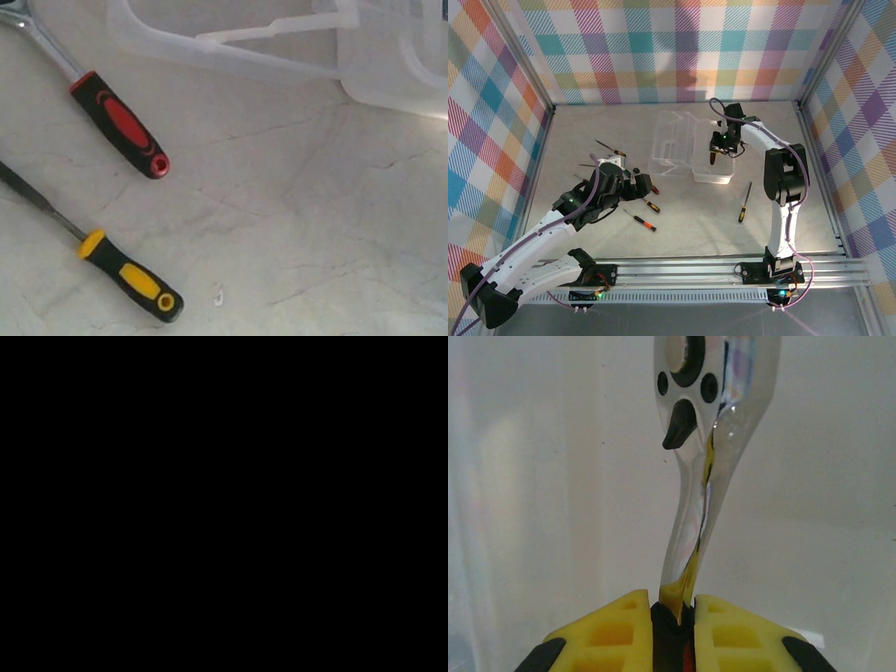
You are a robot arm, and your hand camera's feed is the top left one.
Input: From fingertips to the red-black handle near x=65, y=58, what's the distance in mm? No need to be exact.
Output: 214
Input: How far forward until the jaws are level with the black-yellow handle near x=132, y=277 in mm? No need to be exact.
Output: 126
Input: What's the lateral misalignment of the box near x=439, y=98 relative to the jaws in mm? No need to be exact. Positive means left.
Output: -143
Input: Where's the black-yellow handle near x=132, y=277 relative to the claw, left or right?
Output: left
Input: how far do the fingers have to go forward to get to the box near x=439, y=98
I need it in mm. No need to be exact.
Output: 237
